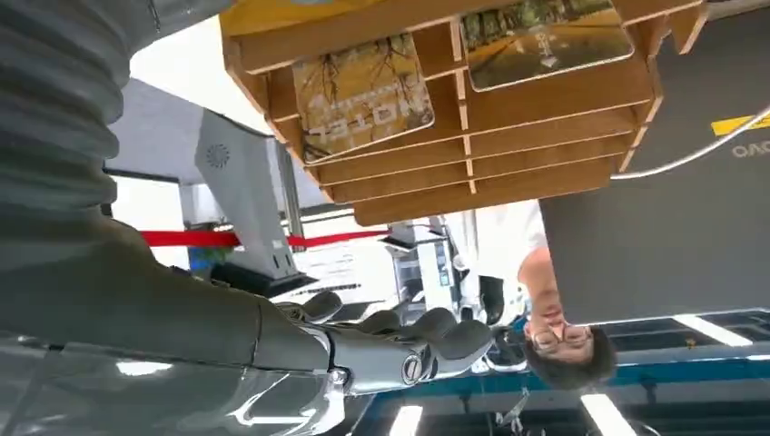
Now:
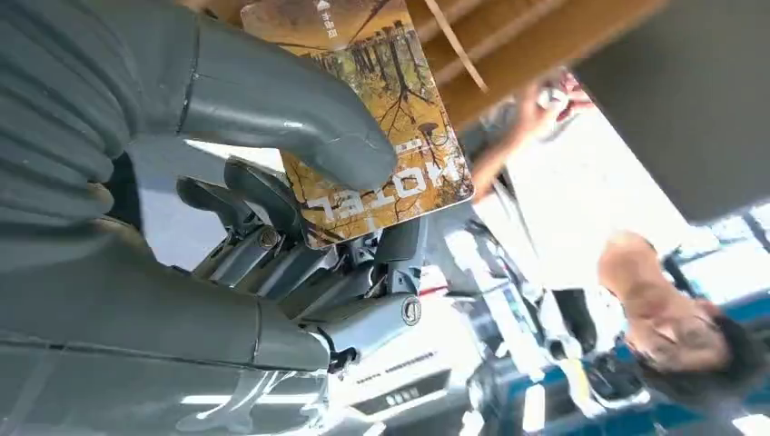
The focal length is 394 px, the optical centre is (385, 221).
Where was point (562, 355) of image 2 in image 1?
[469, 319]
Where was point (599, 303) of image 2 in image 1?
[513, 286]
